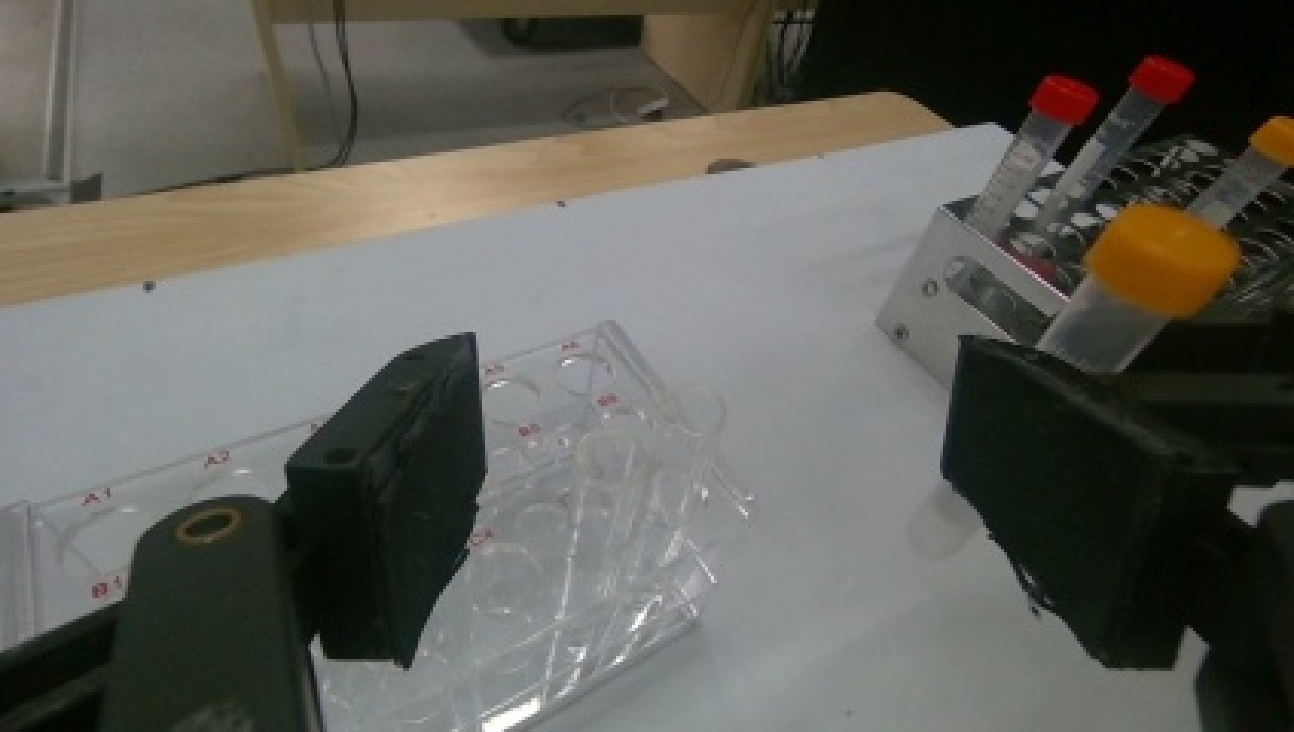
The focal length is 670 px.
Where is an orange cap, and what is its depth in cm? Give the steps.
Pixel: (1161, 257)
Edges: (1136, 300), (1190, 215)
Size in the image = sqrt((1190 - 1136)**2 + (300 - 215)**2) = 101 px
Actual size ~ 1.7 cm
Depth = focal length * actual size / size in the image = 670 * 1.7 / 101 = 11.3 cm
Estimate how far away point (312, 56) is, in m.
1.891
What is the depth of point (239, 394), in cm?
25.8
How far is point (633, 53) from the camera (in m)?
2.286
